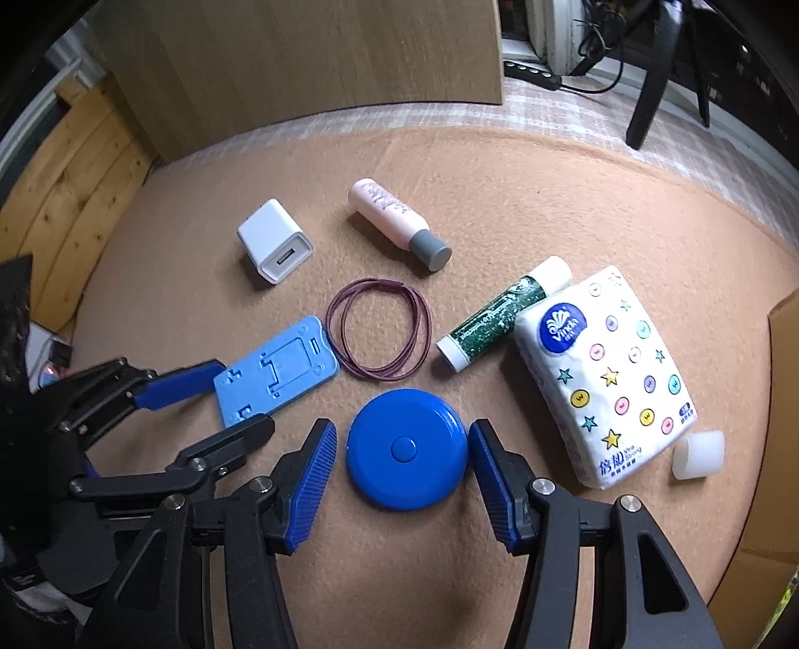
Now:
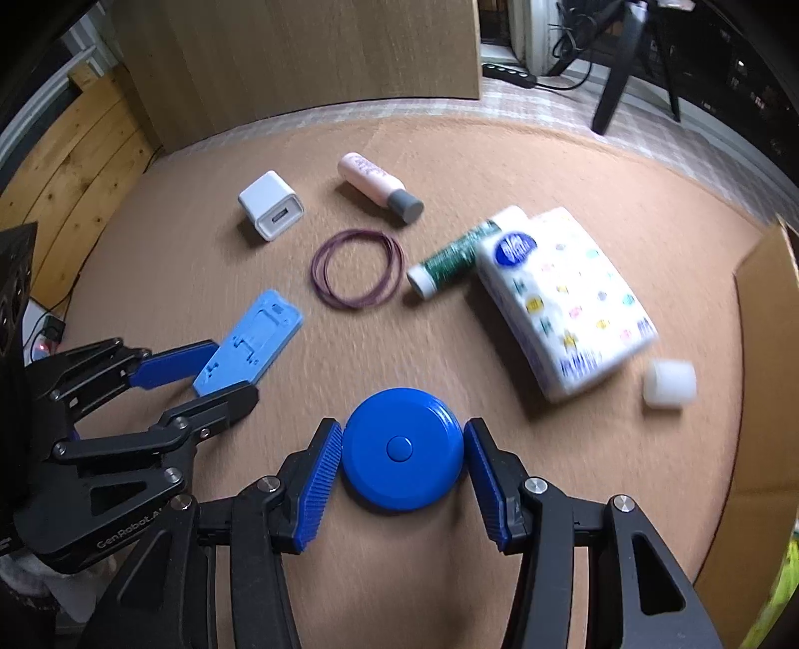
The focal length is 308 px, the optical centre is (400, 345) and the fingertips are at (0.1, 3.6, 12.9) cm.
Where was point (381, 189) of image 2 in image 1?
[401, 229]
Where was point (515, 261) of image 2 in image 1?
[562, 343]
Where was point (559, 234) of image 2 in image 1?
[609, 306]
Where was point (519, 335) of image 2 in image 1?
[558, 419]
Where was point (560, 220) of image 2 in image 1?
[609, 283]
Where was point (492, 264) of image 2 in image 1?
[536, 344]
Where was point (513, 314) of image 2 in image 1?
[554, 400]
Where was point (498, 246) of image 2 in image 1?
[543, 322]
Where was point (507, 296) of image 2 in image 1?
[550, 383]
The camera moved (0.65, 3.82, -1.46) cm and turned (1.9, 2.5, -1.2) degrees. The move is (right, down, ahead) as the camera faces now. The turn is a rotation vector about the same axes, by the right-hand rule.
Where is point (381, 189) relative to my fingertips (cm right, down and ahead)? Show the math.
Same point in image 1: (401, 229)
Lens distortion: too large to triangulate
Estimated depth ≈ 16.2 cm
Right of the camera ≈ -1.1 cm
Down from the camera ≈ -9.0 cm
From the fingertips = (right, down, depth) − fingertips = (-1.1, -9.0, 16.2) − (0.1, 3.6, 12.9) = (-1.2, -12.6, 3.3) cm
Between the fingers? no
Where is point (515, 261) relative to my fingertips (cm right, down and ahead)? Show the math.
Same point in image 1: (562, 343)
Lens distortion: too large to triangulate
Estimated depth ≈ 11.7 cm
Right of the camera ≈ 4.7 cm
Down from the camera ≈ -3.5 cm
From the fingertips = (right, down, depth) − fingertips = (4.7, -3.5, 11.7) − (0.1, 3.6, 12.9) = (4.6, -7.1, -1.2) cm
Between the fingers? no
